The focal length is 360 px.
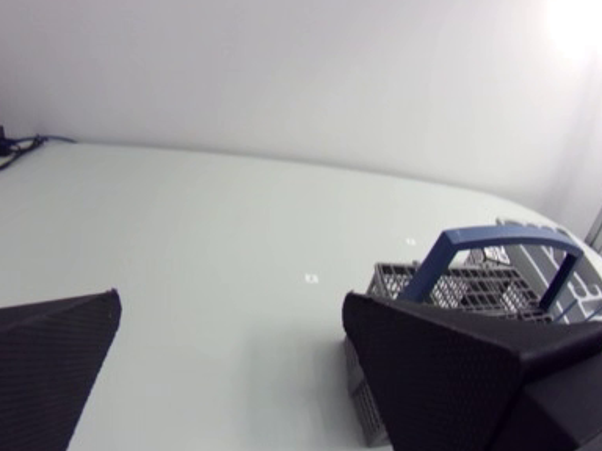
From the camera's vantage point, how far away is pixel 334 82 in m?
0.721

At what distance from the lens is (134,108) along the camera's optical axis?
67.7 cm

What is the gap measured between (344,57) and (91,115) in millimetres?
571

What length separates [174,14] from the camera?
0.580 meters

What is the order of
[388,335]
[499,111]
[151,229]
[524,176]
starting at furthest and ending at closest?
[524,176] > [499,111] > [151,229] > [388,335]

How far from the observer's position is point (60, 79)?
59.7cm

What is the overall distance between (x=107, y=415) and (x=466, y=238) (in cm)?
34.1

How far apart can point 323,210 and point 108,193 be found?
0.388 m

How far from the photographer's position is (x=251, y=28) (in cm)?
62.7

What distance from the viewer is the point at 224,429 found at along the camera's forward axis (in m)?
0.288

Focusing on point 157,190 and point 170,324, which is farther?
point 157,190

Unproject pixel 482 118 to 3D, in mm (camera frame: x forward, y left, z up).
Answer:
(820, -488, 269)

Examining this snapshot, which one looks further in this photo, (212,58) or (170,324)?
(212,58)

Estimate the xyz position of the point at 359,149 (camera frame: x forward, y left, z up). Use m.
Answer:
(0.825, -0.143, 0.177)

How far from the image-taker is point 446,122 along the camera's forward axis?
0.815 m

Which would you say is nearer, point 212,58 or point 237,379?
point 237,379

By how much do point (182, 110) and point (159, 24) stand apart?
197mm

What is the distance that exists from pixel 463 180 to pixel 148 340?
2.908 ft

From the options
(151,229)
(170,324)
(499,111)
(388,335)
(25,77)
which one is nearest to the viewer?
(388,335)

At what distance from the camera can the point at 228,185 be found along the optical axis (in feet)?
2.154

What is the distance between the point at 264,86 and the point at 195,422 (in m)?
0.634

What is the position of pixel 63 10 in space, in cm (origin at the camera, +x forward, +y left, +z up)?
(51.1, 46.8, 45.3)

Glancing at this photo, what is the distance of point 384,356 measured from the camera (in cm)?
8.7
